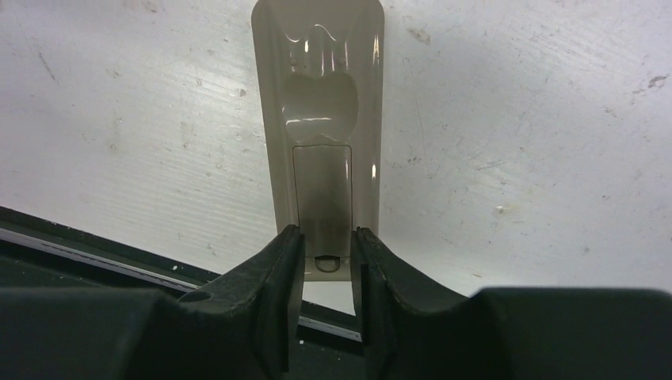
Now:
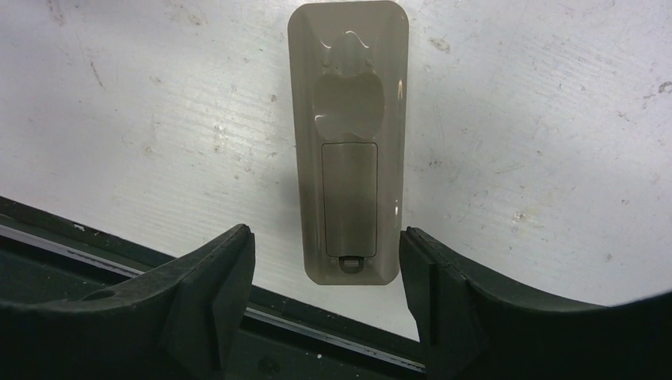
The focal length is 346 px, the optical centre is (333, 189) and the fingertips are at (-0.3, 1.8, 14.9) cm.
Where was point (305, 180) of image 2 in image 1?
[278, 180]
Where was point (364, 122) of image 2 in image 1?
[336, 124]
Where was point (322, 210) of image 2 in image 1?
[295, 212]
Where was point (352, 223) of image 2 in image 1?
[327, 225]
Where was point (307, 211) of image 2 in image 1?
[281, 210]
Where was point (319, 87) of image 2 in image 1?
[288, 86]
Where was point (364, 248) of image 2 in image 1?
[339, 248]
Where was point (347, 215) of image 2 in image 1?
[322, 217]
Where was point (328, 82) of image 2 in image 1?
[297, 82]
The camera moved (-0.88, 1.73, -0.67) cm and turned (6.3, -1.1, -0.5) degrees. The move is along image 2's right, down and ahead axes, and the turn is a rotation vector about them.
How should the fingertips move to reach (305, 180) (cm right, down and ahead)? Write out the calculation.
Same point in image 1: (278, 180)
Lens distortion: small
With the camera's turn undone = (278, 180) rotated by (-6.3, 1.1, 0.5) degrees = (285, 218)
Disparity in y = 218 - 180 = 38 px
Pixels from centre = 218 - 189 = 29 px
Depth = (focal length × move down - pixels from centre × move ahead) / disparity = (346 × 1.73 - 29 × (-0.67)) / 38 = (598.58 - (-19.43)) / 38 = 618.01 / 38 = 16.3 cm
Right of the camera = (x - centre x) × depth / focal length = (305 - 333) × 16.3 / 346 = -1.3 cm
Down from the camera = (y - centre y) × depth / focal length = (180 - 189) × 16.3 / 346 = -0.4 cm
From the fingertips = (right, down, depth) - fingertips = (-1.3, -0.4, 16.3) - (-0.3, 1.8, 14.9) = (-1.0, -2.2, 1.4) cm
Between the fingers? no
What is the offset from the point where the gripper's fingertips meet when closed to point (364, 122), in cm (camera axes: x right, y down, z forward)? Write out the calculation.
Same point in image 1: (336, 124)
Lens distortion: small
With the camera's turn undone = (336, 124) rotated by (-6.3, 1.1, 0.5) degrees = (343, 163)
Disparity in y = 163 - 122 = 41 px
Pixels from centre = 163 - 189 = -26 px
Depth = (focal length × move down - pixels from centre × move ahead) / disparity = (346 × 1.73 - (-26) × (-0.67)) / 41 = (598.58 - 17.42) / 41 = 581.16 / 41 = 14.2 cm
Right of the camera = (x - centre x) × depth / focal length = (364 - 333) × 14.2 / 346 = 1.3 cm
Down from the camera = (y - centre y) × depth / focal length = (122 - 189) × 14.2 / 346 = -2.7 cm
From the fingertips = (right, down, depth) - fingertips = (1.3, -2.7, 14.2) - (-0.3, 1.8, 14.9) = (1.6, -4.5, -0.7) cm
Between the fingers? no
